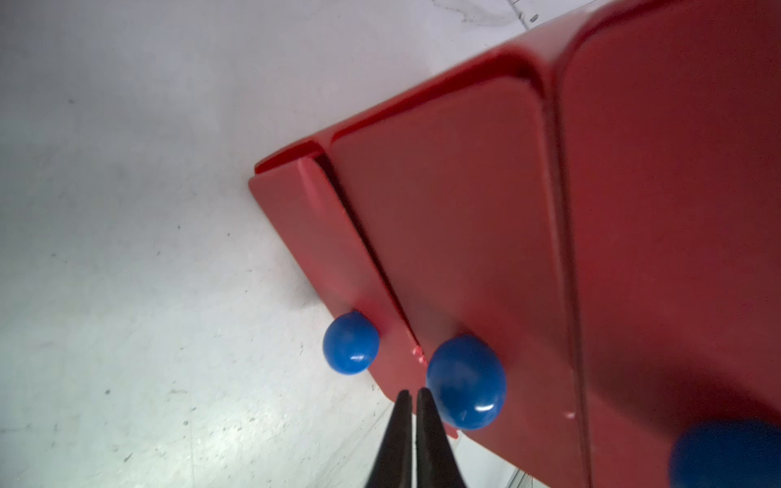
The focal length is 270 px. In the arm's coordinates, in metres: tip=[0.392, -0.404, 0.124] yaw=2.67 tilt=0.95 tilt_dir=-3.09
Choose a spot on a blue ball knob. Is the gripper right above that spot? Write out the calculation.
Blue ball knob: pixel (465, 375)
Spot straight below the gripper: (267, 331)
Gap right in the picture: about 0.017 m
Gap up in the picture: about 0.006 m (measured parallel to the ground, though from here the point appears below the landing spot)
Picture right, in the arm's axes = (cos(yaw), sin(yaw)) = (cos(2.67), sin(2.67)) = (-0.891, 0.454)
Picture up, in the arm's axes = (-sin(yaw), cos(yaw)) = (-0.454, -0.891)
Move = gap right * picture right + gap up * picture up = 0.017 * (-0.891, 0.454) + 0.006 * (-0.454, -0.891) = (-0.018, 0.002) m
Target = tip + move = (0.392, -0.404) + (-0.018, 0.002) = (0.374, -0.402) m
Length of the move = sqrt((-0.018)^2 + 0.002^2) = 0.018 m
Lined up (within 0.02 m)? 0.018 < 0.02, so yes
